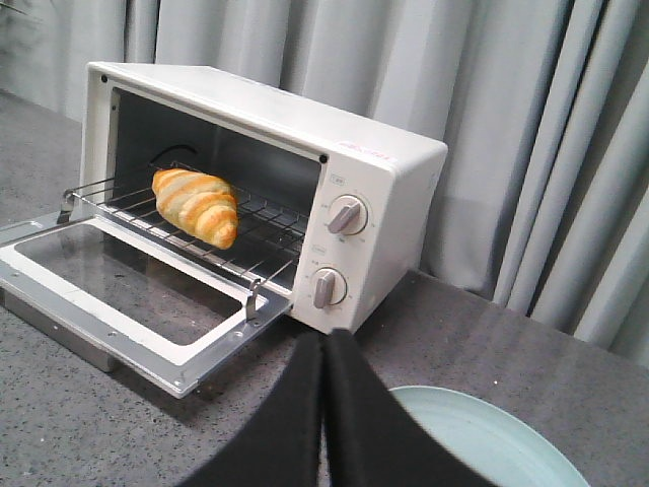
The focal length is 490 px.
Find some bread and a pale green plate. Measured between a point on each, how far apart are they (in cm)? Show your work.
Bread: pixel (197, 202), depth ≈ 49.3 cm
Pale green plate: pixel (485, 436), depth ≈ 43.4 cm
Difference across the image ≈ 33.7 cm
Depth difference = 49.3 - 43.4 = 5.9 cm
Distance = √(difference across the image² + depth difference²) = √(33.7² + 5.9²) = 34.2 cm
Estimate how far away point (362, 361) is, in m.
0.096
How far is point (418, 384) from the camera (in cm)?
49.4
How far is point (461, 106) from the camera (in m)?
0.699
